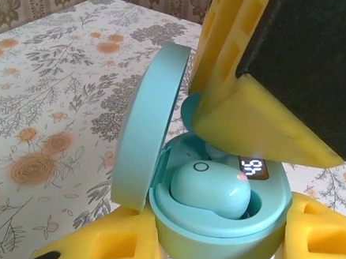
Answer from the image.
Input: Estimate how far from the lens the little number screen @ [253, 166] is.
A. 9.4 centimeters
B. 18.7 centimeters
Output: A
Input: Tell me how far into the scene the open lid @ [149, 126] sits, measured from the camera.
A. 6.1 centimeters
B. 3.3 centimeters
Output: A
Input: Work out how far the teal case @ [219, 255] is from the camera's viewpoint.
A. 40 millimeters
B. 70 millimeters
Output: B
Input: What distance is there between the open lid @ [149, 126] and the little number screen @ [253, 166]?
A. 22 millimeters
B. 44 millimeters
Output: B
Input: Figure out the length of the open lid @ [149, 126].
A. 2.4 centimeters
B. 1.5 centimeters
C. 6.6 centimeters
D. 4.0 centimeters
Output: D
